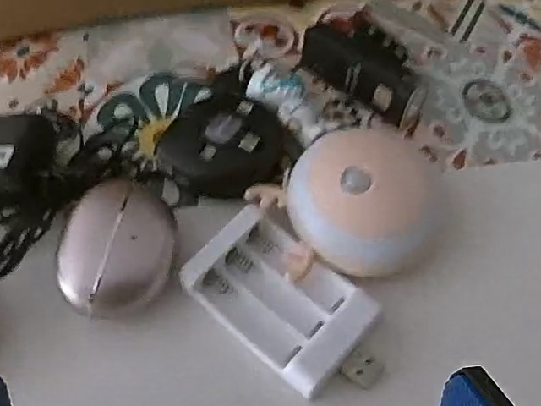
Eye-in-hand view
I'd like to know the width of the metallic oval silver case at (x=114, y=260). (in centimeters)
~5.0 centimetres
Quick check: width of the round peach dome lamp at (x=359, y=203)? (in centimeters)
~6.8 centimetres
